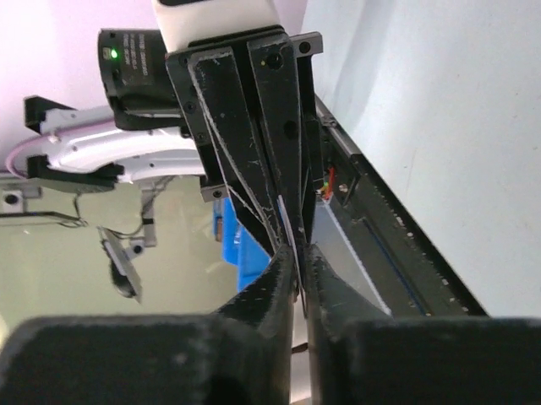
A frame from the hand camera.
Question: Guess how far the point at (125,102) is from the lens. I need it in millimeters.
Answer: 255 mm.

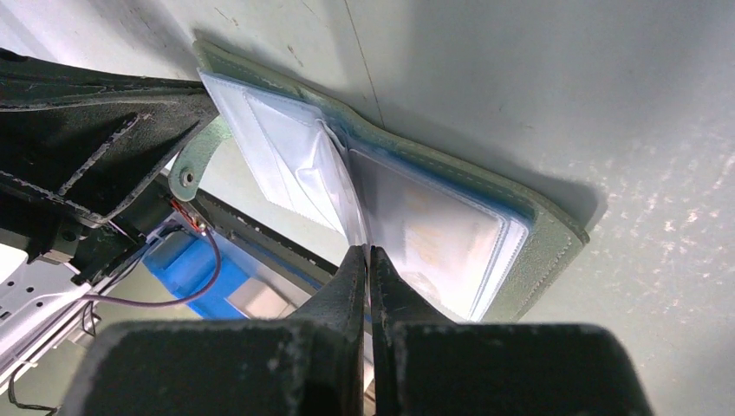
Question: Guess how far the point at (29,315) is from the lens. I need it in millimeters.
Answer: 389 mm.

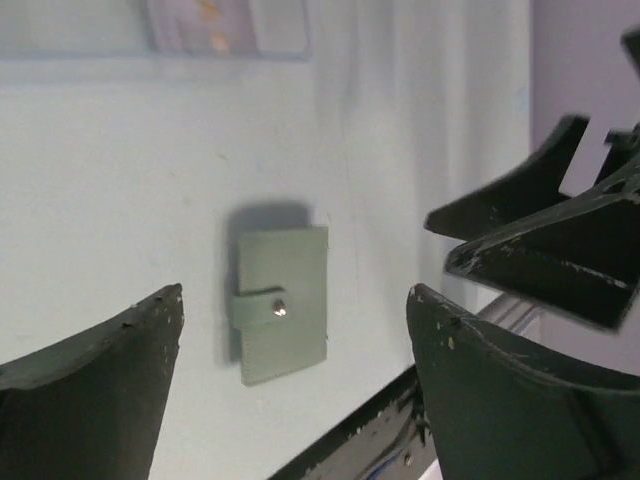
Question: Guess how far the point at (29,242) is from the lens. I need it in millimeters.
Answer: 196 mm.

